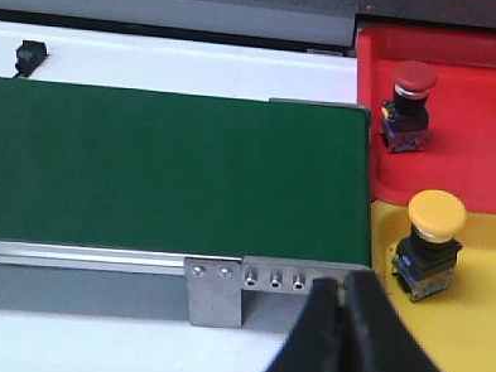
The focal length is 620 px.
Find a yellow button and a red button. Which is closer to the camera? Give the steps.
Yellow button: at (438, 213), depth ≈ 39.4 cm
Red button: at (413, 75), depth ≈ 50.2 cm
Comparison: 39.4 < 50.2
Closer: yellow button
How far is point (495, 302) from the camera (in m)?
0.438
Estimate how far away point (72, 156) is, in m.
0.410
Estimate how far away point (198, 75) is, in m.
0.597
